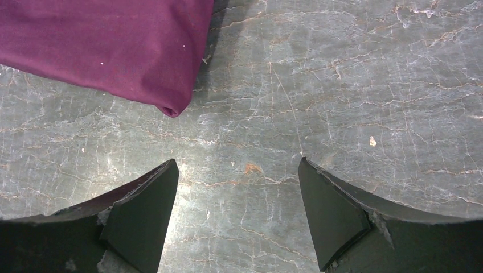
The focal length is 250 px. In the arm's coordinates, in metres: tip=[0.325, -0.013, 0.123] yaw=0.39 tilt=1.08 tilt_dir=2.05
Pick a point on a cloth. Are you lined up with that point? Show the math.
Cloth: pixel (119, 46)
Spot straight below the gripper: (256, 173)
Offset right in the image ≈ -0.117 m
Offset up in the image ≈ 0.111 m
Image right, in the arm's axes = (cos(yaw), sin(yaw)) = (cos(0.39), sin(0.39)) = (0.925, 0.380)
Image up, in the arm's axes = (-sin(yaw), cos(yaw)) = (-0.380, 0.925)
Move = offset right × image right + offset up × image up = -0.117 × (0.925, 0.380) + 0.111 × (-0.380, 0.925) = (-0.150, 0.058) m
New position = tip + move = (0.325, -0.013) + (-0.150, 0.058) = (0.175, 0.045) m
Distance to move = √((-0.150)² + 0.058²) = 0.161 m
Lined up (within 0.02 m)? 0.161 ≥ 0.02, so no
